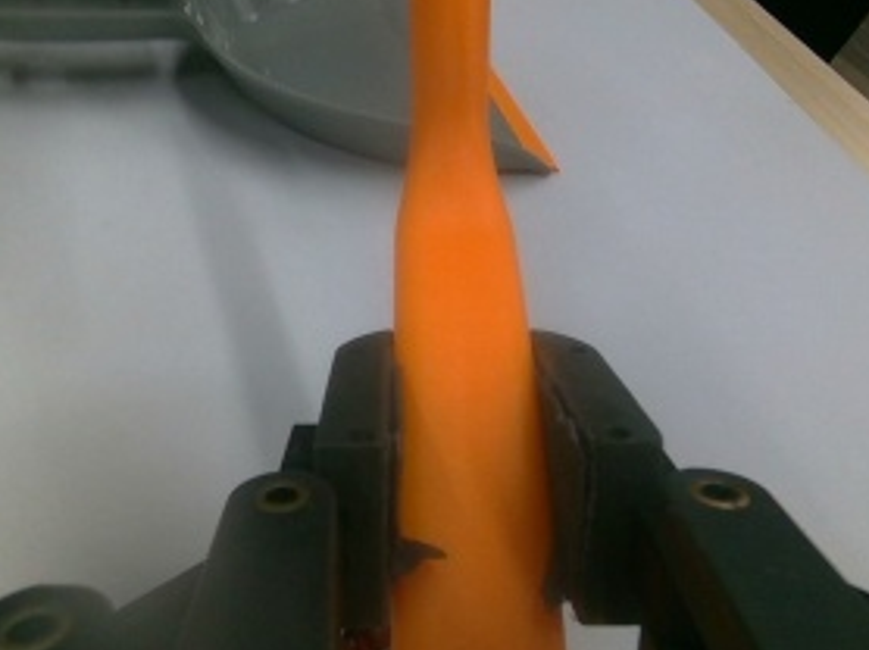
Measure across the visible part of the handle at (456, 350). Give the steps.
Actual size: about 2.0 cm
Edges: (392, 350), (532, 350)
Size in pixels = 532 - 392 = 140 px
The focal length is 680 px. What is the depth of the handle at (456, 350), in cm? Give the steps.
Distance = focal length * actual size / size in pixels = 680 * 2.0 / 140 = 9.7 cm
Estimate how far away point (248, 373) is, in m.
0.21
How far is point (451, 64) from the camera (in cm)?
9.4
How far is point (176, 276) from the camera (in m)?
0.23
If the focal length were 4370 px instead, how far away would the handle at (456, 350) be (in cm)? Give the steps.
Distance = focal length * actual size / size in pixels = 4370 * 2.0 / 140 = 62.4 cm
